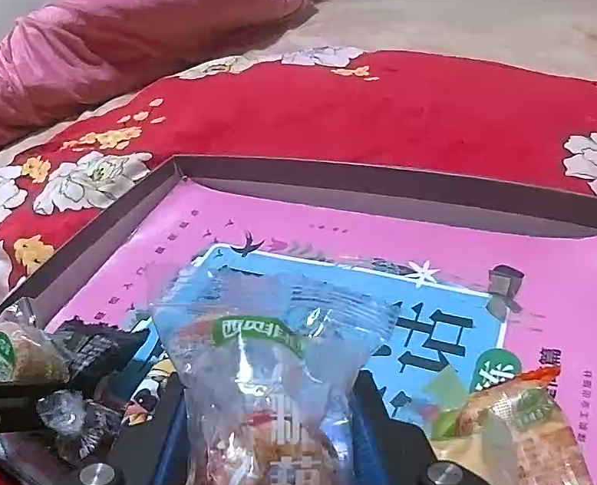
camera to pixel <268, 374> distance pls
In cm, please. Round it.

Around 9 centimetres.

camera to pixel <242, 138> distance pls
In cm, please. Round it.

Around 41 centimetres.

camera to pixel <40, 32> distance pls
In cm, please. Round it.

Around 63 centimetres.

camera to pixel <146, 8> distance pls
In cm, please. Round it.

Around 66 centimetres.

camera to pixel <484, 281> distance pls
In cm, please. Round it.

Around 22 centimetres.

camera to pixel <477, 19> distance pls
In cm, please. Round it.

Around 82 centimetres.

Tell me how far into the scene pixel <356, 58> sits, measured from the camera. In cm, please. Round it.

Around 56 centimetres.

